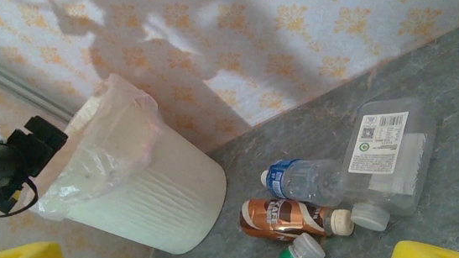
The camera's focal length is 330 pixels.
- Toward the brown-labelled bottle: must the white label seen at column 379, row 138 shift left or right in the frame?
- Left
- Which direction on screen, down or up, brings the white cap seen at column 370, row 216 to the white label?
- Up
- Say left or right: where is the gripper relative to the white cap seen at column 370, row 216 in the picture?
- Left
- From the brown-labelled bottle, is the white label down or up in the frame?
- Up
